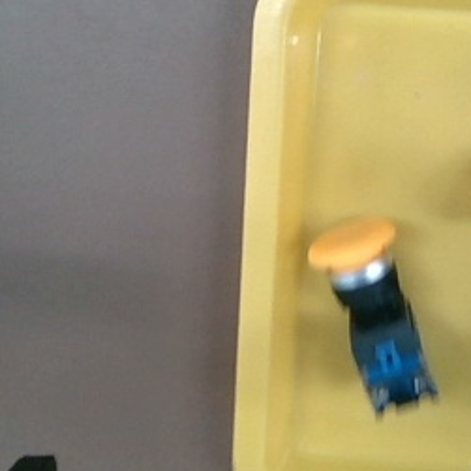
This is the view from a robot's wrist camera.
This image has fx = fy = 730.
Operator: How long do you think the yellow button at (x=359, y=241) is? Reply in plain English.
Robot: I'd say 3.9 cm.
